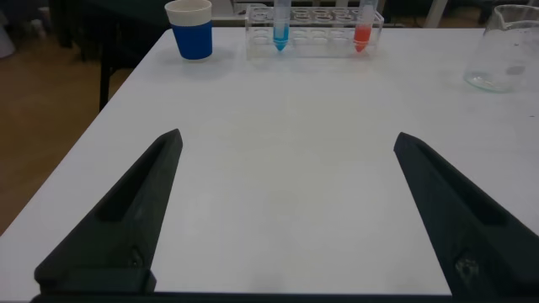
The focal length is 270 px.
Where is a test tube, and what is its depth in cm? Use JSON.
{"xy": [280, 21], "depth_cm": 46.3}
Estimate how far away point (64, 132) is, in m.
1.501
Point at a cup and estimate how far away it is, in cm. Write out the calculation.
Pixel: (195, 40)
Edge pixels: (173, 29), (210, 29)
Apparent span = 210 - 173 = 37 px
True span ≈ 6.3 cm
Distance from the camera = focal length * true span / apparent span = 270 * 6.3 / 37 = 46.0 cm
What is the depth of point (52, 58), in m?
2.186
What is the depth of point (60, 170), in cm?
30.5
